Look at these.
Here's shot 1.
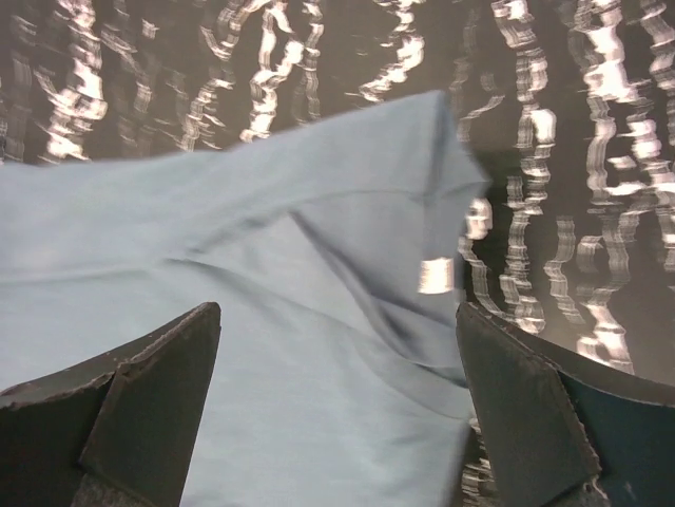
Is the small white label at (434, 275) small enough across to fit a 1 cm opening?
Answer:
no
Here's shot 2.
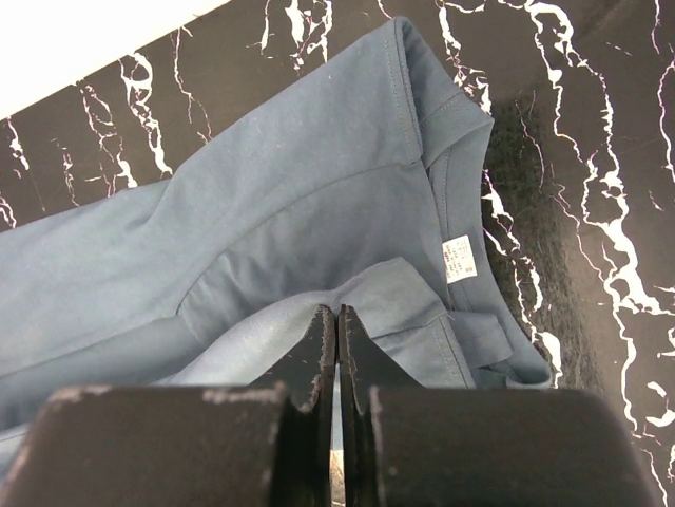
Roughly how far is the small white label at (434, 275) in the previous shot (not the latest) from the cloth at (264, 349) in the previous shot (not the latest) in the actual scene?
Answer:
The vector from the small white label at (434, 275) in the previous shot (not the latest) to the cloth at (264, 349) in the previous shot (not the latest) has a length of 15.9 cm.
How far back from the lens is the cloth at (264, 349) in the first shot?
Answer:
The distance from the camera to the cloth at (264, 349) in the first shot comes out to 35.8 cm.
